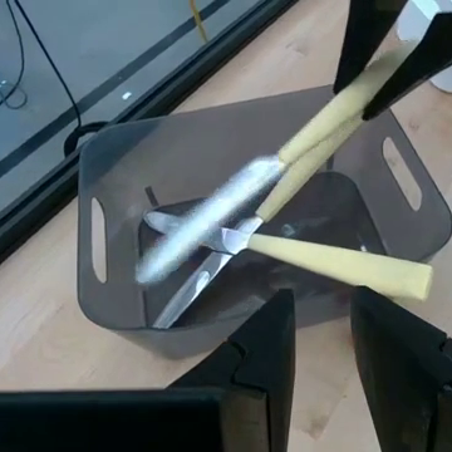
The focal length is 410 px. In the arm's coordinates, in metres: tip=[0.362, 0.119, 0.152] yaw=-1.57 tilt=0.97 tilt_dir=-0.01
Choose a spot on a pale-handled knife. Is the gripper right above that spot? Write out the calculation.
Pale-handled knife: at (308, 163)
Going straight down, the gripper lands at: (296, 420)
Gap right in the picture ≈ 0.007 m
Gap up in the picture ≈ 0.136 m
Picture right, in the arm's axes = (cos(yaw), sin(yaw)) = (cos(-1.57), sin(-1.57)) = (0.001, -1.000)
Picture up, in the arm's axes = (-sin(yaw), cos(yaw)) = (1.000, 0.001)
Move = gap right × picture right + gap up × picture up = 0.007 × (0.001, -1.000) + 0.136 × (1.000, 0.001) = (0.136, -0.007) m
Goal = tip + move = (0.362, 0.119) + (0.136, -0.007) = (0.498, 0.112) m
Length of the move = √(0.136² + (-0.007)²) = 0.136 m
Lined up (within 0.02 m)? 0.136 ≥ 0.02, so no
